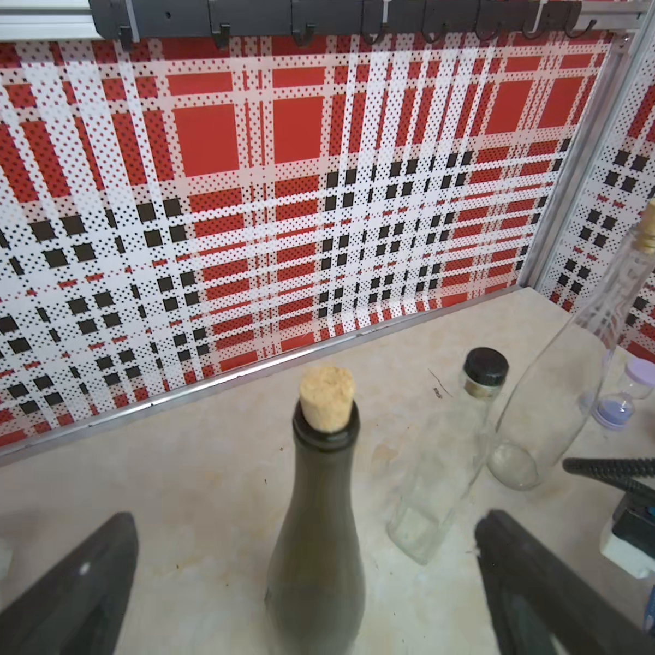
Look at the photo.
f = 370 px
Euclidean distance, fingertips → the cork at pixel (328, 387) (centimetres)? Just the number.

5.7

Does the TCP fall short of the corked green wine bottle after 3 centimeters along its heading? Reply YES or NO.

YES.

Say the move that gets the fingers lined up with the corked green wine bottle. Answer in centimetres.

right: 0.4 and down: 13.5

